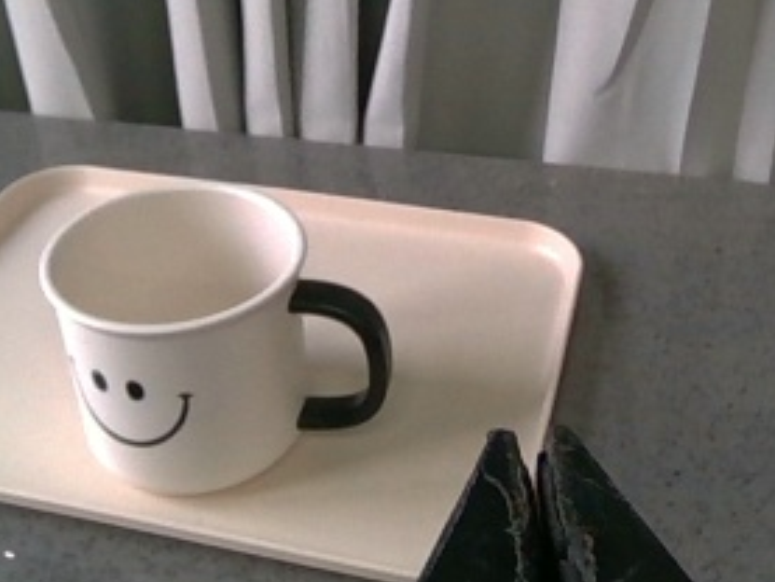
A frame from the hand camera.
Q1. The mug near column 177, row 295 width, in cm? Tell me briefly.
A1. The mug near column 177, row 295 is approximately 10.4cm in width.

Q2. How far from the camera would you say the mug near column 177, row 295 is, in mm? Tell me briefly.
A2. The range from the camera to the mug near column 177, row 295 is 450mm.

